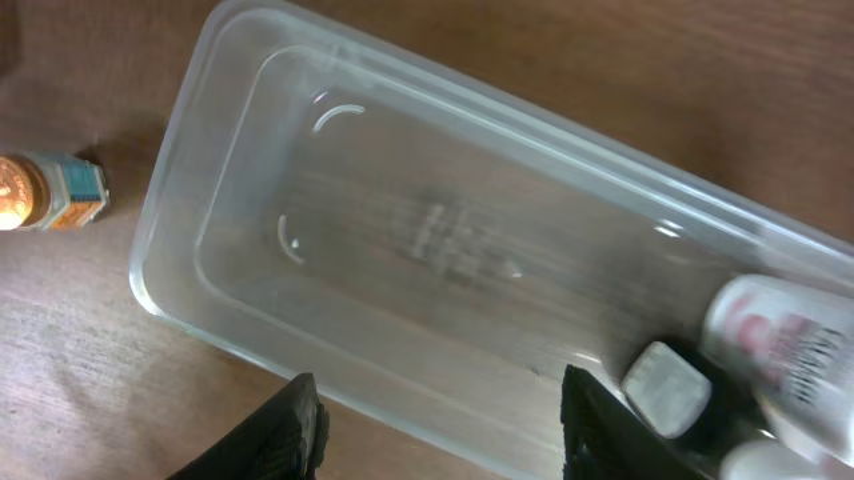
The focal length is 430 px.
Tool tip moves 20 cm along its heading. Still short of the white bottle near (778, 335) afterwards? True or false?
false
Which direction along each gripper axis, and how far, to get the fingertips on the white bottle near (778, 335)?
right 15.4 cm / down 4.5 cm / forward 8.2 cm
